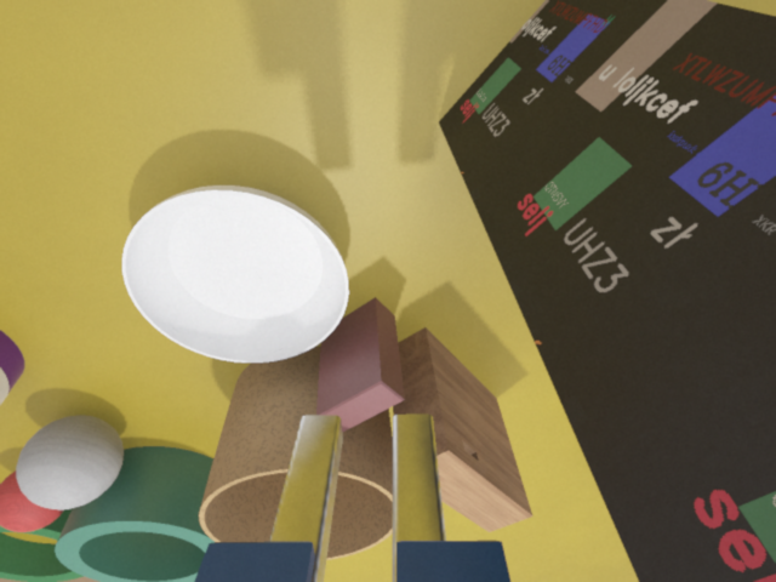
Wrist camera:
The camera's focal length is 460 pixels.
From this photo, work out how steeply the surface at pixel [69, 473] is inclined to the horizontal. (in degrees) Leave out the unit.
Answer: 49
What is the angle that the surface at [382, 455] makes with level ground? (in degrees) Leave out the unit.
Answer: 89
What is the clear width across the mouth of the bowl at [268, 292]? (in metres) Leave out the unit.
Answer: 0.088
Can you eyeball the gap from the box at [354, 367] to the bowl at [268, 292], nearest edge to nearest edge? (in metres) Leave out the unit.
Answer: 0.011
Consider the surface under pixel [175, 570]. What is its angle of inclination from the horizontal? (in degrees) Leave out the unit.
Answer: 90
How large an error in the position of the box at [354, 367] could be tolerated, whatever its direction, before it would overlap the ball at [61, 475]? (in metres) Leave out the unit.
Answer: 0.137
